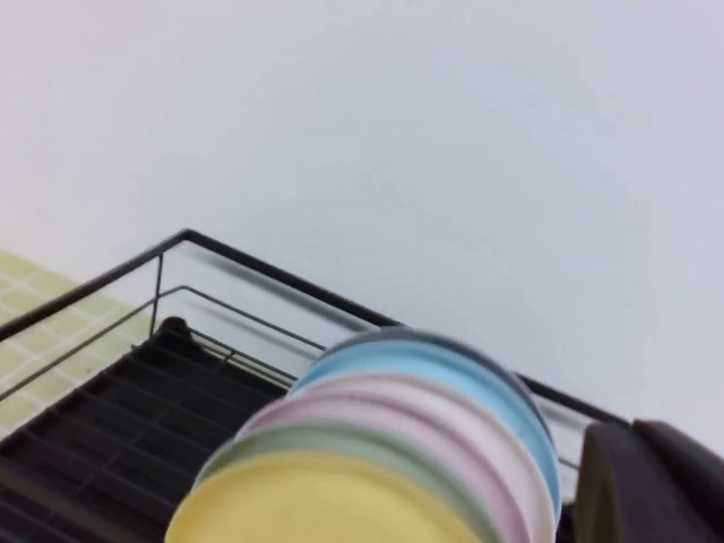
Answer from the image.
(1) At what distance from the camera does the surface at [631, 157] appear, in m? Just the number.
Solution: 0.426
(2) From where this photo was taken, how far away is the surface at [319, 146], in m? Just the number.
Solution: 0.492
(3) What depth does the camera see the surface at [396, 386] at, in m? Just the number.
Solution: 0.339
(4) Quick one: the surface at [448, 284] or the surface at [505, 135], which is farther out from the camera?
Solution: surface at [448, 284]
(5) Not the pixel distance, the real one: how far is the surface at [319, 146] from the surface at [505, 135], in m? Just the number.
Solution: 0.132
